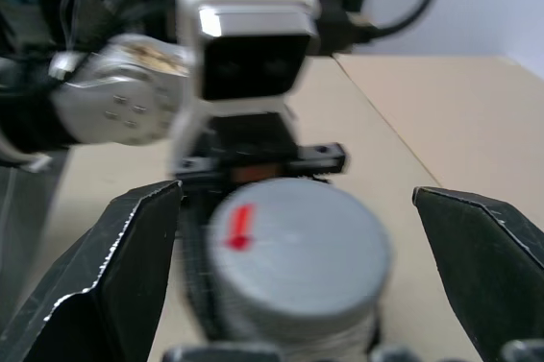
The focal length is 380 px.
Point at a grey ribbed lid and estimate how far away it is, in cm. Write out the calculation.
Location: (308, 275)
Edge pixels: (210, 253), (389, 260)
Apparent span = sqrt((389 - 210)**2 + (260 - 253)**2) = 179 px
Physical span ~ 4.7 cm
Depth = focal length * physical span / apparent span = 380 * 4.7 / 179 = 10.0 cm
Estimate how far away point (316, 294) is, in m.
0.088
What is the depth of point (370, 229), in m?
0.106
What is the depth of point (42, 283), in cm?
5.9
